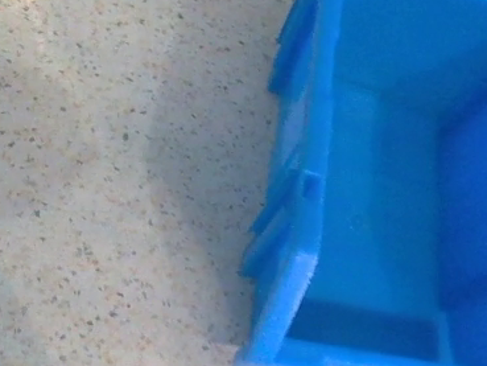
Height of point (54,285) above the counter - 0 centimetres
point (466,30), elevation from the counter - 8 centimetres
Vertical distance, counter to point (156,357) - 0 centimetres
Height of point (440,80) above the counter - 4 centimetres
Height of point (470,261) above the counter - 3 centimetres
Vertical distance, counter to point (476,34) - 8 centimetres
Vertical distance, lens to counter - 29 centimetres
